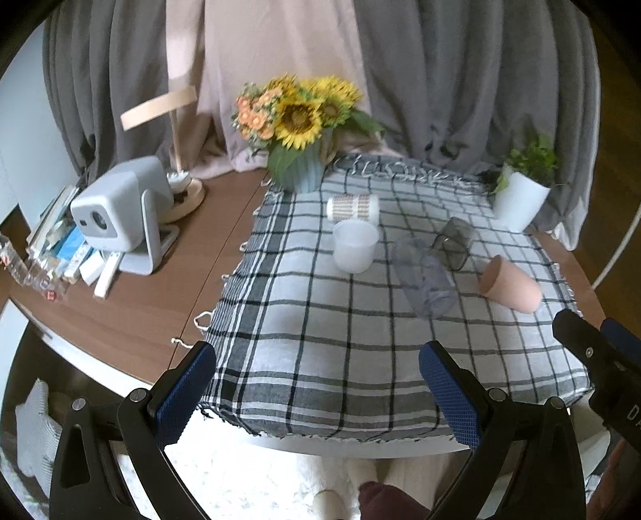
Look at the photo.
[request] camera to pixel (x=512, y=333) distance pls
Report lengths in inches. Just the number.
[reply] 11.8
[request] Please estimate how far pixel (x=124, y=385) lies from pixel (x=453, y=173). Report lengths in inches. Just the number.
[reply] 34.8
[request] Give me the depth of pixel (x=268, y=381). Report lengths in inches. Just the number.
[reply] 10.5
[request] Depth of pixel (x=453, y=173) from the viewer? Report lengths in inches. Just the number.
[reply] 24.2
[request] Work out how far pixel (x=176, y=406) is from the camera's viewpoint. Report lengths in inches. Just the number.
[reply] 2.5
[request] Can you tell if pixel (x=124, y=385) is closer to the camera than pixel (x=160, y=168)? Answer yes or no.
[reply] yes
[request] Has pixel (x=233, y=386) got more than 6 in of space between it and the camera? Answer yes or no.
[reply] yes
